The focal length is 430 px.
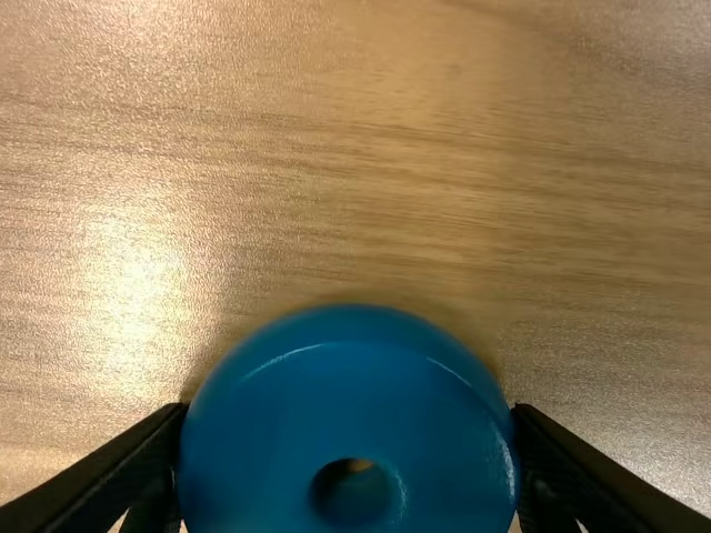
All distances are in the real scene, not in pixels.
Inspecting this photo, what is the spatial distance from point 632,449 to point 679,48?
0.09 m

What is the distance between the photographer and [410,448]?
0.256 ft

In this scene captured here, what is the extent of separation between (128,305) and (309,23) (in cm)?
6.8

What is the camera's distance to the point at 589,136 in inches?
3.42

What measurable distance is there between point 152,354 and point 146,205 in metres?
0.03

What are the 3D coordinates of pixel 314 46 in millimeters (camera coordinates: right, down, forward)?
(-6, -43, 82)

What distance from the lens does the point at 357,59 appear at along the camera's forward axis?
83 mm

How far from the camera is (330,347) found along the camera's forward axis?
76 millimetres

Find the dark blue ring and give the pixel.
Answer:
(279, 434)

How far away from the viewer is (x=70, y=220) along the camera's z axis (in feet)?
0.29

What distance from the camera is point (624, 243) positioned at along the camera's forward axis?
0.300 feet

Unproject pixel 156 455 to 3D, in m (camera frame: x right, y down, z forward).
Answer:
(-0.030, 0.030, 0.068)

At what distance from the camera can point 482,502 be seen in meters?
0.08

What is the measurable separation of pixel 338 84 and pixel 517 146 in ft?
0.12

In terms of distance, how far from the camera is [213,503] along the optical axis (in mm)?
78
